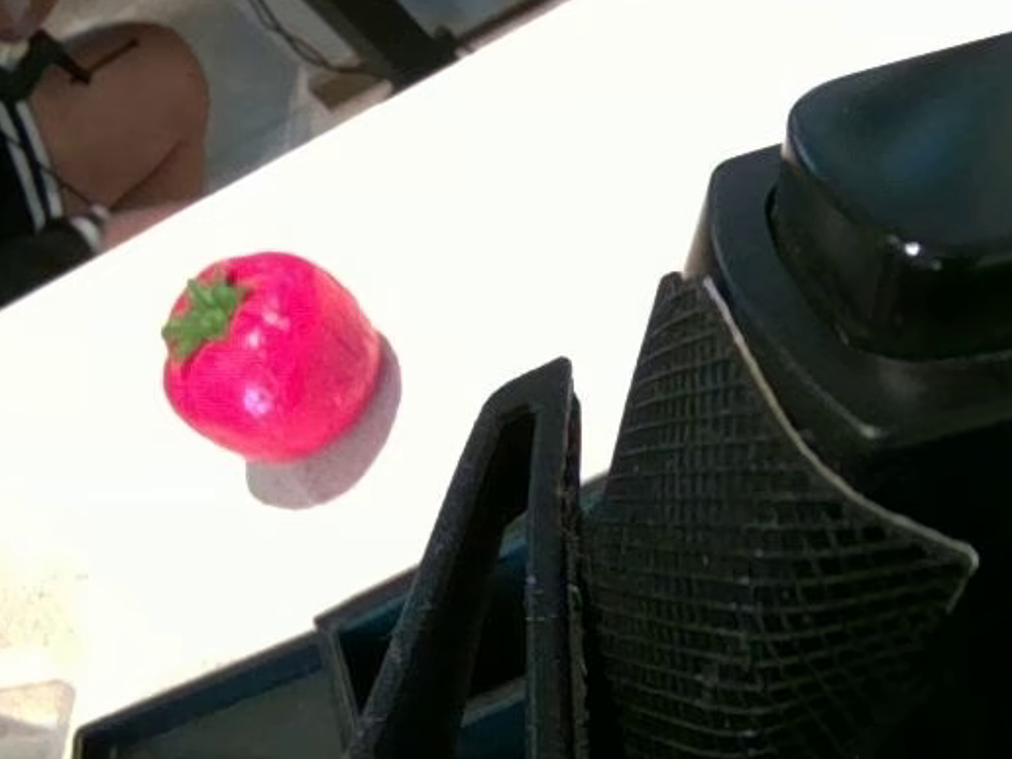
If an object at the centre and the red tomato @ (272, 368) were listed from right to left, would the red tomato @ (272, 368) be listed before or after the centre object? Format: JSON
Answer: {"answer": "after"}
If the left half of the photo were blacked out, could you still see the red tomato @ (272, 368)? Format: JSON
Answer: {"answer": "no"}
